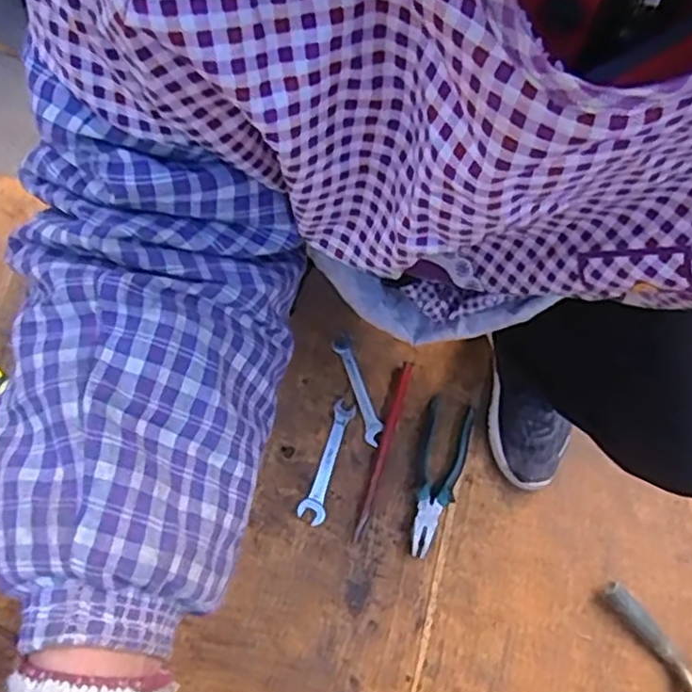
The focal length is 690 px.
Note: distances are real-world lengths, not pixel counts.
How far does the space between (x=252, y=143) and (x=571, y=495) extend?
29.99 inches

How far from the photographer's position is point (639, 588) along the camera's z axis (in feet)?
2.899

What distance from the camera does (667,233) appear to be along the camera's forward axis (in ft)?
0.842

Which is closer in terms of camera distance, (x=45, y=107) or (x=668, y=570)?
(x=45, y=107)

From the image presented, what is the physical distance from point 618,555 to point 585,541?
1.88 inches

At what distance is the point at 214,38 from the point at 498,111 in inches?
3.11

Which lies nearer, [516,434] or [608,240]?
[608,240]

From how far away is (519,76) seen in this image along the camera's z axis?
0.551 feet

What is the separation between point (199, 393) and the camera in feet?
0.930

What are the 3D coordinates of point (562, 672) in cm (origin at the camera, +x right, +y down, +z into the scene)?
(26.6, 40.2, 85.5)

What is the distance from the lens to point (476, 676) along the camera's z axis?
0.843 m

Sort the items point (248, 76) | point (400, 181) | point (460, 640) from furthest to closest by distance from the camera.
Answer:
point (460, 640), point (400, 181), point (248, 76)

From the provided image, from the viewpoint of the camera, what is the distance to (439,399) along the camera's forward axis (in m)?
0.894

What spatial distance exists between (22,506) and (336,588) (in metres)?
0.641

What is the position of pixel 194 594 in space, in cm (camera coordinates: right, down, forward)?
(-6.0, 9.8, 27.1)

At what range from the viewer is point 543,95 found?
0.165 meters

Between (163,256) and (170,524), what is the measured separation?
110 mm

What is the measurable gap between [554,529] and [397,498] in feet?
0.666

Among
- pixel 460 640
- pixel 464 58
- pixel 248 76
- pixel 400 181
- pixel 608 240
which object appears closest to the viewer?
pixel 464 58

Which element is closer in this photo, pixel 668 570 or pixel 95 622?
pixel 95 622

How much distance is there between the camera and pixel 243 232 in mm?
311

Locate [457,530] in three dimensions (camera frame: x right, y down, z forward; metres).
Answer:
(0.139, 0.231, 0.868)

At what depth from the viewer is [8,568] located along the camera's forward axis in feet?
0.819
